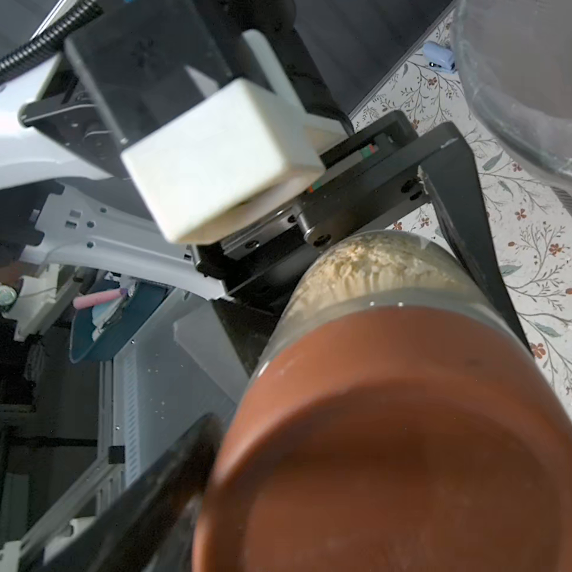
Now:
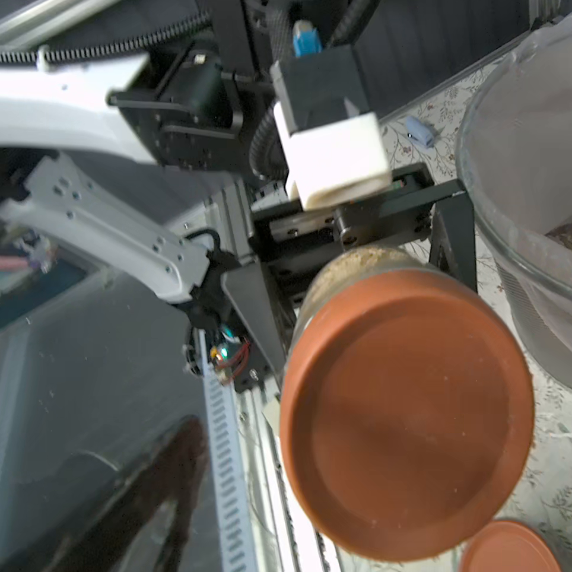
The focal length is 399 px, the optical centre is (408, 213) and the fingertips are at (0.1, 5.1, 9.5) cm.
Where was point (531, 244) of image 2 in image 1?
out of view
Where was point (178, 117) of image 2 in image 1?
[95, 117]
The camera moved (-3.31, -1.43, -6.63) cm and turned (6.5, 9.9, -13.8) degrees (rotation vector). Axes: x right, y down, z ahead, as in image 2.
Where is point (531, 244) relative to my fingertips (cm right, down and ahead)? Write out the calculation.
Match in image 1: out of view, so can't triangulate
Depth by eye ≈ 24.4 cm
Right of the camera = (x - centre x) * depth / focal length = (531 - 408) * 24.4 / 399 = 7.5 cm
Down from the camera = (y - centre y) * depth / focal length = (244 - 213) * 24.4 / 399 = 1.9 cm
From the fingertips = (right, down, depth) - fingertips = (7.5, 1.9, 24.4) - (0.1, 5.1, 9.5) = (7.4, -3.2, 14.9) cm
Between the fingers? no
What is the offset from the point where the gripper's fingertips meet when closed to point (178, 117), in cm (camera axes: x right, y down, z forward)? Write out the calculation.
Match in image 1: (95, 117)
Lens distortion: small
Without the rotation = (95, 117) rotated by (-6.5, -9.9, 13.8) degrees = (13, 63)
Shift in x = 13 - 178 = -165 px
Pixels from centre = 13 - 408 = -395 px
Depth = (focal length * move right - pixels from centre * move ahead) / shift = (399 * (-3.31) - (-395) * (-6.63)) / (-165) = (-1320.69 - 2618.85) / (-165) = -3939.54 / (-165) = 23.9 cm
Right of the camera ≈ -13.7 cm
Down from the camera ≈ -5.3 cm
From the fingertips = (right, down, depth) - fingertips = (-13.7, -5.3, 23.9) - (0.1, 5.1, 9.5) = (-13.8, -10.4, 14.4) cm
Between the fingers? no
